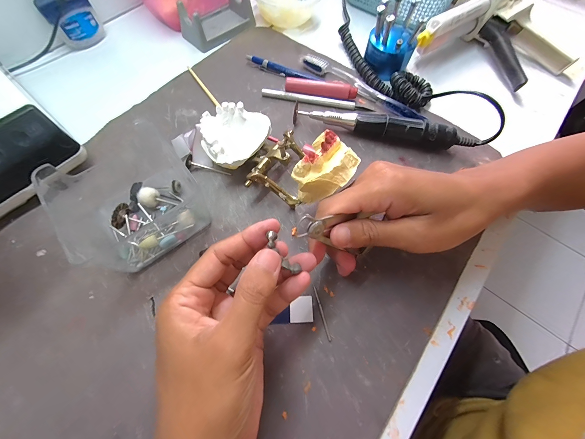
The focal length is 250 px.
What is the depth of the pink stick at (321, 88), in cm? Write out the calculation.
Opposite edges: (285, 83), (357, 93)
Physical span ≈ 8.9 cm
Apparent span = √((357 - 285)² + (93 - 83)²) = 73 px
Depth = focal length · physical span / apparent span = 250 · 8.9 / 73 = 30.5 cm
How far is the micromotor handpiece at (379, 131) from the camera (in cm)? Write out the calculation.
Opposite edges: (296, 111), (480, 143)
Physical span ≈ 20.6 cm
Apparent span = √((480 - 296)² + (143 - 111)²) = 187 px
Depth = focal length · physical span / apparent span = 250 · 20.6 / 187 = 27.5 cm
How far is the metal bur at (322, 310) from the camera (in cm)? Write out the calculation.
Opposite edges: (312, 285), (331, 342)
Physical span ≈ 5.0 cm
Apparent span = √((331 - 312)² + (342 - 285)²) = 60 px
Depth = focal length · physical span / apparent span = 250 · 5.0 / 60 = 20.8 cm
